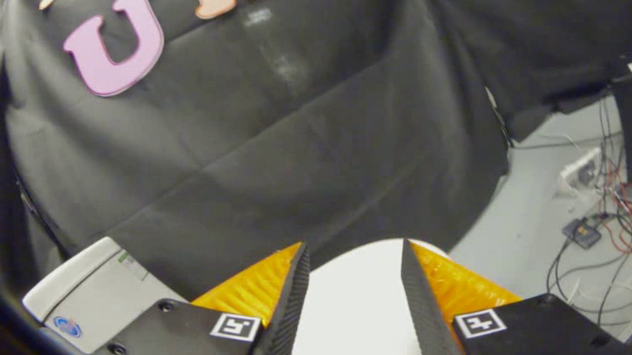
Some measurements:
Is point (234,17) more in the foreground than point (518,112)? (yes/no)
Yes.
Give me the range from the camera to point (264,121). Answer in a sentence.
The z-distance from the camera to point (264,121) is 69.2 cm.
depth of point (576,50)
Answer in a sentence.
Point (576,50) is at a depth of 55.0 cm.
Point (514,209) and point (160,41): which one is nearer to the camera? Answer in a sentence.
Looking at point (514,209) and point (160,41), the camera sits closer to point (160,41).
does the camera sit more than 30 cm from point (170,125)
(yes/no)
Yes.
